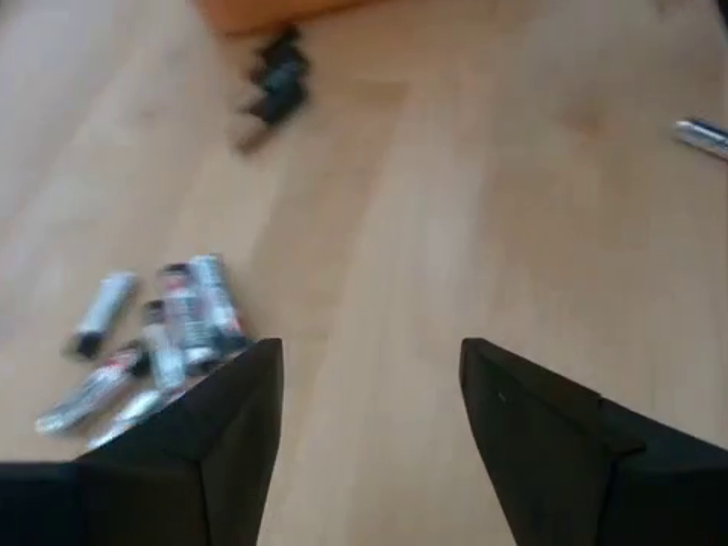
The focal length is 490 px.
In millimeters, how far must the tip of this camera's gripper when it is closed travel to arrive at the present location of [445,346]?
85

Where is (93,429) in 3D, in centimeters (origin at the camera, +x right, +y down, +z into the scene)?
(-11.1, 6.4, 19.2)

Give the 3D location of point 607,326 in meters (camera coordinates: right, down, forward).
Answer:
(0.089, 0.020, 0.185)

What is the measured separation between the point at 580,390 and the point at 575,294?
11.9 centimetres

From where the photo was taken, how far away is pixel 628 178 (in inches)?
8.36

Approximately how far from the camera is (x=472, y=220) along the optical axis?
214mm

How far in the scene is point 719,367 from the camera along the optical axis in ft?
0.562

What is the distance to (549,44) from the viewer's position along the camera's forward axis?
9.99 inches

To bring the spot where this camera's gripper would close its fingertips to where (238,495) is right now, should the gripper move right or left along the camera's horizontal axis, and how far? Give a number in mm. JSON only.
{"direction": "left", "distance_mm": 23}

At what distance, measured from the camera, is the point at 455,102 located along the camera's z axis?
0.808 ft

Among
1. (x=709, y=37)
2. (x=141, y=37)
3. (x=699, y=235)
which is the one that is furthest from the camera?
(x=141, y=37)

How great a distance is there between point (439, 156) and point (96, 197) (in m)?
0.181

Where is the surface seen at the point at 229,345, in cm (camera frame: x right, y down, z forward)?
(-5.3, 2.9, 19.2)

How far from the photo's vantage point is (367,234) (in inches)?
8.60

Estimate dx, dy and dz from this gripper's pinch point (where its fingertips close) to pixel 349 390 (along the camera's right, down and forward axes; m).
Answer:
(-0.009, 0.024, 0.077)

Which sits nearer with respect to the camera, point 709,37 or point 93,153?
point 709,37

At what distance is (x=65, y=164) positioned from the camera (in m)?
0.272

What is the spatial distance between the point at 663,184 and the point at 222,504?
21.3cm

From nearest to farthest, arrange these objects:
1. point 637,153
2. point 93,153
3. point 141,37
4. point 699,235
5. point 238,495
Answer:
point 238,495
point 699,235
point 637,153
point 93,153
point 141,37

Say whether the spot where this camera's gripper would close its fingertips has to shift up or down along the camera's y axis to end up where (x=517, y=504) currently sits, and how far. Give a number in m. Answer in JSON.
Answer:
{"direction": "down", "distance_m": 0.018}

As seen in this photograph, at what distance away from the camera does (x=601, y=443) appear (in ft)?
0.210

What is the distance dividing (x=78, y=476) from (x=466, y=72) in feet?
0.851

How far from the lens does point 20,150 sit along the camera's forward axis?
284mm

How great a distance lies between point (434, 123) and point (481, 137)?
24 mm

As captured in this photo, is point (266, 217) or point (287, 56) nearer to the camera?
point (266, 217)

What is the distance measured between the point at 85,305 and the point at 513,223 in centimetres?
19.8

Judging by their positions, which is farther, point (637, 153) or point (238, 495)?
point (637, 153)
